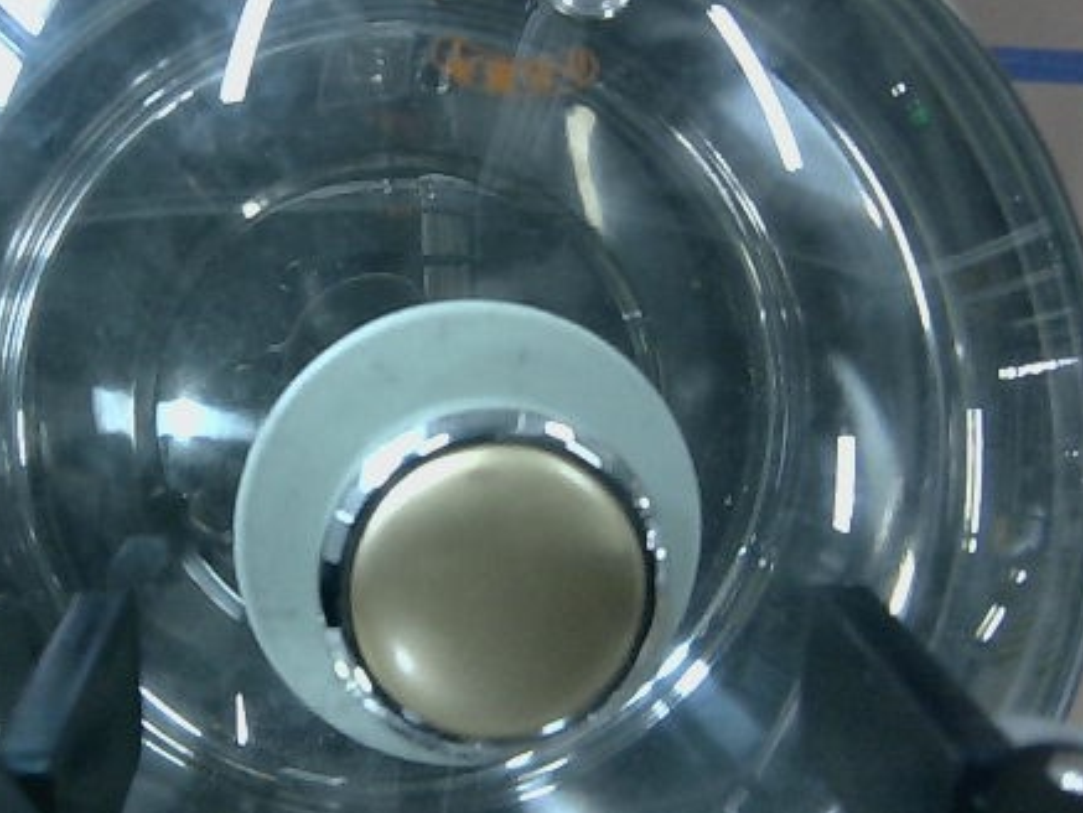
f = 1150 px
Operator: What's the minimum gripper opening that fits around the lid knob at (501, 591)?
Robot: 3.4 cm
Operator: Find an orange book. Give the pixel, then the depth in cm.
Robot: no orange book in view
